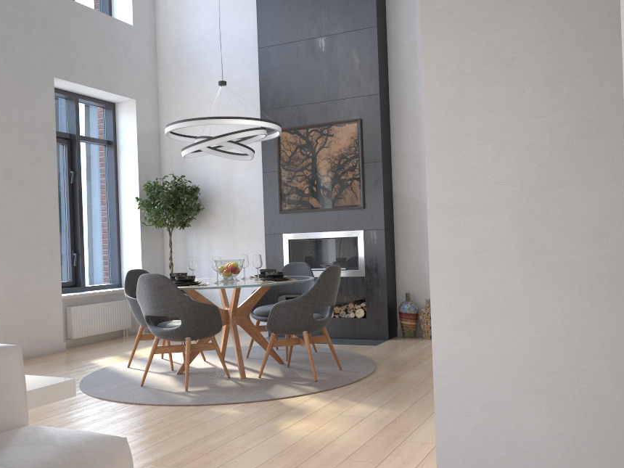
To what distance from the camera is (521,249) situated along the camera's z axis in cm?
203

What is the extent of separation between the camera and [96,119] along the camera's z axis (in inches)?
327

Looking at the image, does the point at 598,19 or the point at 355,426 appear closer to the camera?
the point at 598,19

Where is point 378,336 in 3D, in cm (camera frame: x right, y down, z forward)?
(73, 112, 699)

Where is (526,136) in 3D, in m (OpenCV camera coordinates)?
(0.68, -0.31, 2.03)

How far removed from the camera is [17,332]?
6.56 m

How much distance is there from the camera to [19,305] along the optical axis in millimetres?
6600

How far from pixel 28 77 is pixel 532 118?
6.19 metres

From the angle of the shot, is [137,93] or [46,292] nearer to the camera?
[46,292]

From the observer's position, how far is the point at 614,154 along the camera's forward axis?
6.29 feet

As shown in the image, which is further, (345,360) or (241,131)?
(345,360)

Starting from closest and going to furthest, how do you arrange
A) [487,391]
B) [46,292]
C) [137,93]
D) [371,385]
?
[487,391] → [371,385] → [46,292] → [137,93]

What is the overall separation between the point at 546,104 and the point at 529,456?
1112 mm

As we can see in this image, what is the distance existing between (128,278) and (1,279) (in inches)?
57.5

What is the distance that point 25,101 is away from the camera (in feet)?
22.3

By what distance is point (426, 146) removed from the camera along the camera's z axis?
217 centimetres

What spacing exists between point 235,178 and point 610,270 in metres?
6.58

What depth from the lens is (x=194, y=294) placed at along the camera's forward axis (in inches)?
217

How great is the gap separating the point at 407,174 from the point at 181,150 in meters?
2.74

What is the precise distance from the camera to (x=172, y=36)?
28.2 ft

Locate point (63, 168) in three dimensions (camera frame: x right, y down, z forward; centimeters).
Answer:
(-298, -78, 780)

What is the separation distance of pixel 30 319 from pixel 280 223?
285cm

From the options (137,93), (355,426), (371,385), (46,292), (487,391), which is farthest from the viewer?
(137,93)
